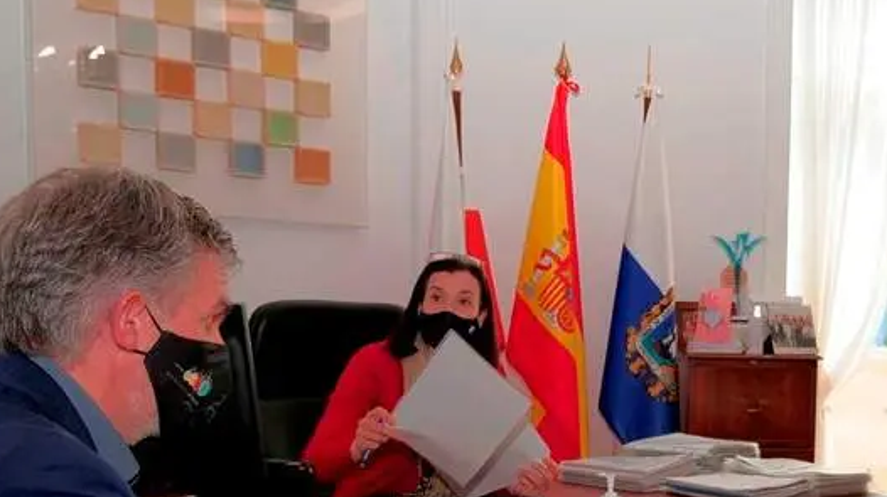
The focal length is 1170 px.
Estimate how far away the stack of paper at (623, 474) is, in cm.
263.9
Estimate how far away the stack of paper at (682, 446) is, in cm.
284.2
